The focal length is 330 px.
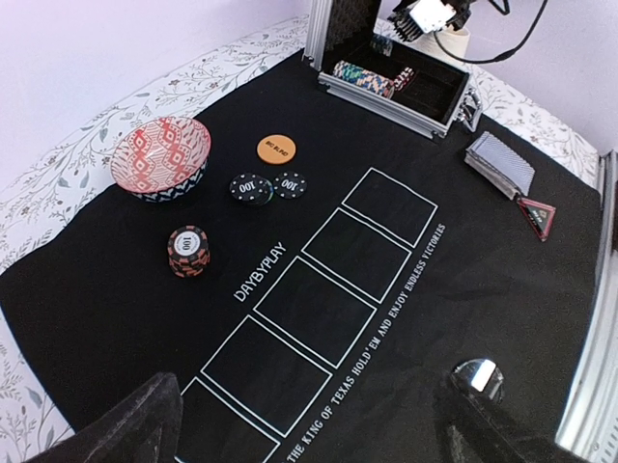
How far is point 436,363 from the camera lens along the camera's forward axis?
27.9 centimetres

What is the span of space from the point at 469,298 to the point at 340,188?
191 mm

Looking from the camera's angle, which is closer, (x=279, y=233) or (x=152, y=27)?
(x=279, y=233)

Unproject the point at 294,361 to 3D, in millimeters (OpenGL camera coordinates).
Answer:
(-10, -119, -277)

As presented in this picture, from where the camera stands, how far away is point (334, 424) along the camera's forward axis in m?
0.248

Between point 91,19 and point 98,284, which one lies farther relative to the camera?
point 91,19

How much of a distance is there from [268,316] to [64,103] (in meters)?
0.436

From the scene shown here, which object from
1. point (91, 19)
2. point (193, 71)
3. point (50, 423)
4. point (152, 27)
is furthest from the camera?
point (193, 71)

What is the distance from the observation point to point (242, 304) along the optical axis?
30.2 centimetres

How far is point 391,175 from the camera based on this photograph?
0.396 metres

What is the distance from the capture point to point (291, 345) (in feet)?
0.932

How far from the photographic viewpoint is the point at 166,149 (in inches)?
14.88

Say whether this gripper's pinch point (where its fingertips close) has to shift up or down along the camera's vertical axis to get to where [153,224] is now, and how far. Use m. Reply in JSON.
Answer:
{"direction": "up", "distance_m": 0.055}

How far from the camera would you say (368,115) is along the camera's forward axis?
1.491ft

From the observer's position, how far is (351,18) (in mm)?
461

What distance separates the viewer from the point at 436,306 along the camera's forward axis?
0.310m

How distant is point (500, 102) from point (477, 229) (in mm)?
324

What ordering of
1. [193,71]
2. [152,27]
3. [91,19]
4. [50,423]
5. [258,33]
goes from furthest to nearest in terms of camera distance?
[258,33] → [193,71] → [152,27] → [91,19] → [50,423]

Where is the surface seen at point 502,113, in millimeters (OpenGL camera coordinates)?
(354, 206, -498)

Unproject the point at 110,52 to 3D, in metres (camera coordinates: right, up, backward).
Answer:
(-0.299, 0.268, -0.394)

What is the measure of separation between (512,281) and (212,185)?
14.44 inches

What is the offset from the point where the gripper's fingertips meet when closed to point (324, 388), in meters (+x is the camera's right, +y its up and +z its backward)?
(0.016, -0.089, -0.172)

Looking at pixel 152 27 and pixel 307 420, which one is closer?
pixel 307 420

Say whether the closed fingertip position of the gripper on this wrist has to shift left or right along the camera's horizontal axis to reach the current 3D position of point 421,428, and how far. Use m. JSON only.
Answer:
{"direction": "right", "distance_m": 0.103}

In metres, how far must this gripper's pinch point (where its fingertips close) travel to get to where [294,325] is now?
0.205

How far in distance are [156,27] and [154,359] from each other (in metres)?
0.485

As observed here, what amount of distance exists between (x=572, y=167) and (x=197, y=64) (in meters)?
0.693
